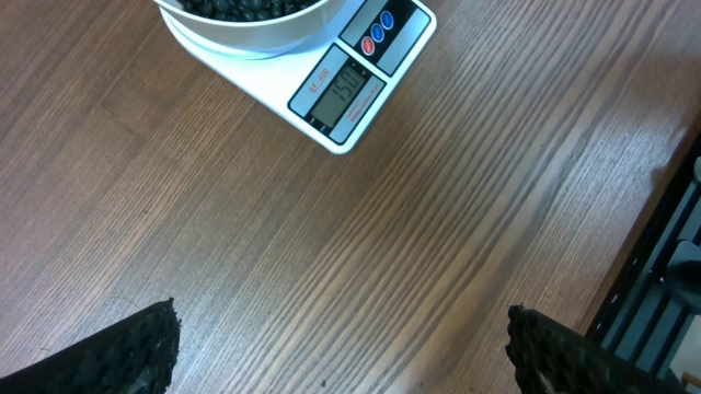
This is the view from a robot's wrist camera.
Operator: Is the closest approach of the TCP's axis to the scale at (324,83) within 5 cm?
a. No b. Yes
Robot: b.
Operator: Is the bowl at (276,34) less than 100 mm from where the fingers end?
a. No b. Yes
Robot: a.
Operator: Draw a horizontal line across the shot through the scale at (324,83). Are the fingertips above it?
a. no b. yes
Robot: a.
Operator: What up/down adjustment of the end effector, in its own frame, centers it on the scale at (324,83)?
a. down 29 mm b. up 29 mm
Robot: b.
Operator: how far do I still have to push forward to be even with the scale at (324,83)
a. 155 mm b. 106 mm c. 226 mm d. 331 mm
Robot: c.
